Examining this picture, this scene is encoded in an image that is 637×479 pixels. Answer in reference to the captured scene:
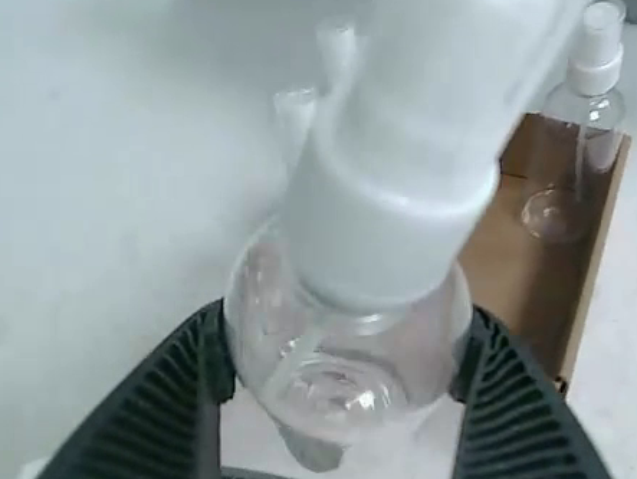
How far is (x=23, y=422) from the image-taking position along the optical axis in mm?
358

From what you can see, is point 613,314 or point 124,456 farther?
point 613,314

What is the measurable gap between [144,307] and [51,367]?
5.9cm

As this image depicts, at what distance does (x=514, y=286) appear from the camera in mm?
350

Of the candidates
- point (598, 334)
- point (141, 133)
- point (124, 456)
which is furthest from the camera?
point (141, 133)

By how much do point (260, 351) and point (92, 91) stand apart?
447 millimetres

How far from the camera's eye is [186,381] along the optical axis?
0.108 m

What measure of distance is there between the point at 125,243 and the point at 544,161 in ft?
0.849

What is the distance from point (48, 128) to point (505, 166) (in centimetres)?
33.6

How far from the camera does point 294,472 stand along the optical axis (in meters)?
0.315

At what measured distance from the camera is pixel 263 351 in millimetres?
121

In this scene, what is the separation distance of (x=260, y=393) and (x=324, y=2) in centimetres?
46.5

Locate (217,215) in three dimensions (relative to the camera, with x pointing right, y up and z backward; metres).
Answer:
(-0.065, 0.016, -0.420)

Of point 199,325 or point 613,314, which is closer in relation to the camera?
point 199,325

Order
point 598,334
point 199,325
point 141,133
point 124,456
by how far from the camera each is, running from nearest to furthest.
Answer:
point 124,456 < point 199,325 < point 598,334 < point 141,133

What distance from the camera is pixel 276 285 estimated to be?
4.57 inches

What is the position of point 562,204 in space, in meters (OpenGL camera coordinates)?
(0.135, 0.019, -0.352)

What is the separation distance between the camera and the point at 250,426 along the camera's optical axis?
33.4cm

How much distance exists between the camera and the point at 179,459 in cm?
9.2

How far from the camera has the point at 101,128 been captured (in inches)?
19.20

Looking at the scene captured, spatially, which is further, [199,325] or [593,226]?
[593,226]

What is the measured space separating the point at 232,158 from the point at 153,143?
0.064 metres

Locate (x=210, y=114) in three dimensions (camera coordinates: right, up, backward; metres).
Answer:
(-0.079, 0.092, -0.477)
